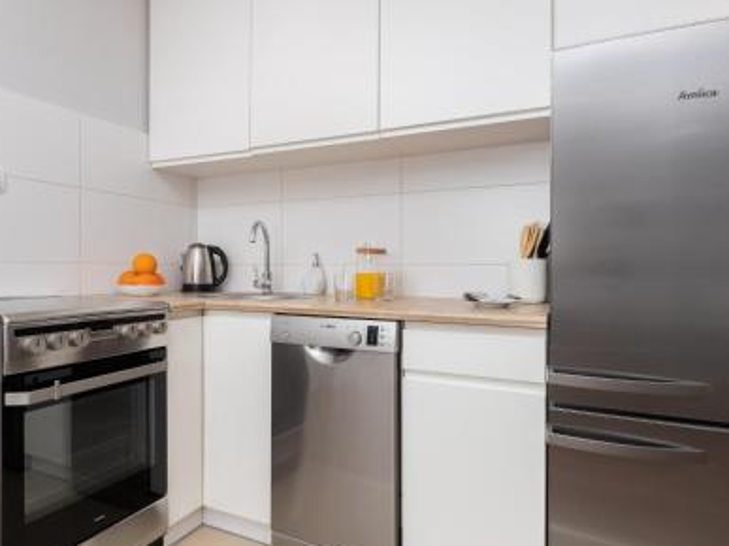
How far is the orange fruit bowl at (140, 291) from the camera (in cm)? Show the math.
Edge pixels: (116, 290), (164, 291)
Actual size ≈ 19.7 cm
Size in pixels = √((164 - 116)² + (291 - 290)²) = 48 px
Focal length ≈ 490 px
Distance = focal length · actual size / size in pixels = 490 · 19.7 / 48 = 201.1 cm
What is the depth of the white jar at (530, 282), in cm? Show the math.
Edge pixels: (529, 258), (529, 302)
Actual size ≈ 14.7 cm
Size in pixels = 302 - 258 = 44 px
Distance = focal length · actual size / size in pixels = 490 · 14.7 / 44 = 163.7 cm
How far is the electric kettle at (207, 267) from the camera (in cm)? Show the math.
Edge pixels: (204, 243), (204, 292)
Actual size ≈ 22.6 cm
Size in pixels = 292 - 243 = 49 px
Distance = focal length · actual size / size in pixels = 490 · 22.6 / 49 = 226.0 cm
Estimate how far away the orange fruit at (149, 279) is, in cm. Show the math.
Edge pixels: (137, 279), (165, 279)
Actual size ≈ 11.5 cm
Size in pixels = 165 - 137 = 28 px
Distance = focal length · actual size / size in pixels = 490 · 11.5 / 28 = 201.2 cm
